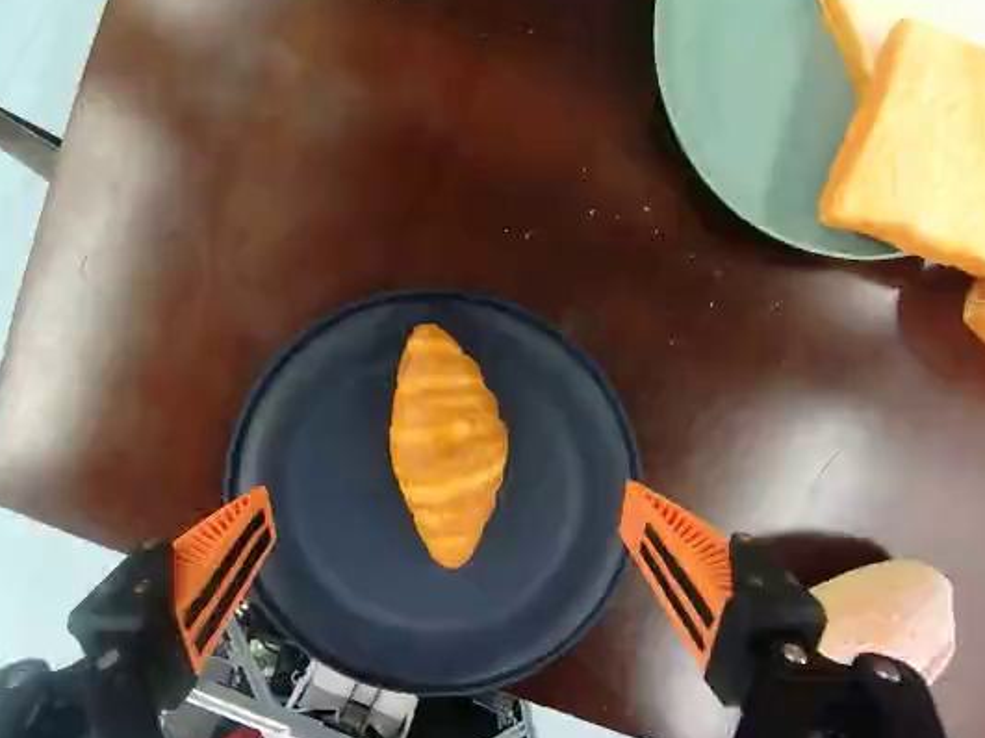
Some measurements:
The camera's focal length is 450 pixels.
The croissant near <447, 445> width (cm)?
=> approx. 6.6 cm
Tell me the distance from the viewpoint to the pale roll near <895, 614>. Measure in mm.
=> approx. 239 mm
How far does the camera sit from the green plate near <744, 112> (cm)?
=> approx. 25.9 cm
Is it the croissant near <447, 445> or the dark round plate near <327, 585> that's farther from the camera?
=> the dark round plate
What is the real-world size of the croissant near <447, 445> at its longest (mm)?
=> approx. 135 mm
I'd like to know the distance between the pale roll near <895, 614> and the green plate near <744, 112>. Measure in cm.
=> approx. 29.9 cm
